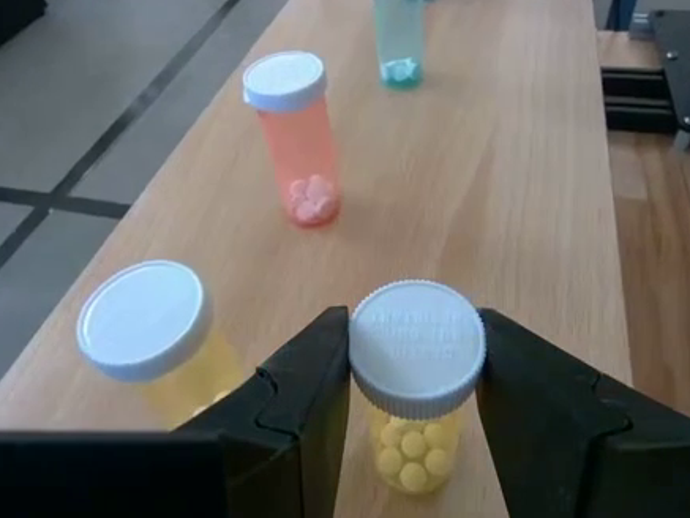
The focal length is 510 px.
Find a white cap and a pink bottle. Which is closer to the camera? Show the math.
White cap: pixel (417, 329), depth ≈ 9.3 cm
Pink bottle: pixel (286, 76), depth ≈ 16.4 cm
Depths: 9.3 < 16.4
Closer to the camera: white cap
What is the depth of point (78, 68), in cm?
232.0
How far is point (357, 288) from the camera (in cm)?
17.7
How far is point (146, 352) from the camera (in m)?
0.099
